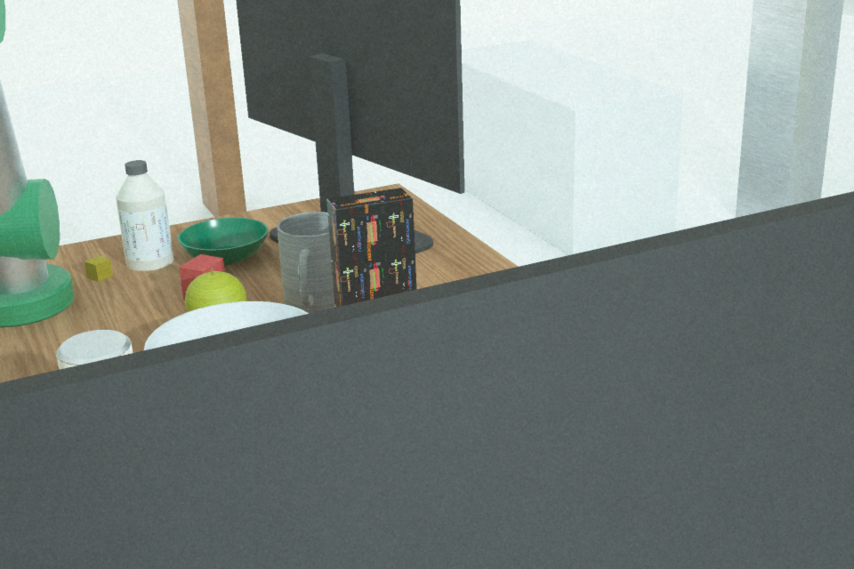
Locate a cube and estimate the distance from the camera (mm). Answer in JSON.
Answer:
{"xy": [99, 268], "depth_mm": 1547}

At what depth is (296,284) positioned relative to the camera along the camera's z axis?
140.5 centimetres

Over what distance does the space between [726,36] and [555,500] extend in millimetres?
5436

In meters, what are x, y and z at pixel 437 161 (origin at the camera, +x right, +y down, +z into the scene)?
(0.013, -0.160, 1.429)

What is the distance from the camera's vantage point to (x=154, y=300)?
1485 millimetres

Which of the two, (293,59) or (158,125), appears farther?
(158,125)

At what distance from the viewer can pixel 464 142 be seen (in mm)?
3645

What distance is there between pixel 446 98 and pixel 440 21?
94 millimetres

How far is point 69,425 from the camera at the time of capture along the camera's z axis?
0.605 m

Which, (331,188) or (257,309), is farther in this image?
(331,188)

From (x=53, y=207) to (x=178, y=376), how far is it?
93.1 cm

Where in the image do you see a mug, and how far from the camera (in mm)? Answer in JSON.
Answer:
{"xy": [306, 261], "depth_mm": 1360}

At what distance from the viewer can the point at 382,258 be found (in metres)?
1.243

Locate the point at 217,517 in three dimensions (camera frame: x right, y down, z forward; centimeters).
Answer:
(-12.7, 14.1, 66.7)

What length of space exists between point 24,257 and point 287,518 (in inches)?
34.17

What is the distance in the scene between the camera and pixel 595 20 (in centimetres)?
635.1

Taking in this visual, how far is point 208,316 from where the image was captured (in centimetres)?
132.4

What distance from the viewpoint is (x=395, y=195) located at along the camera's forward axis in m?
1.238

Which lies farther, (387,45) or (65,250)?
(65,250)
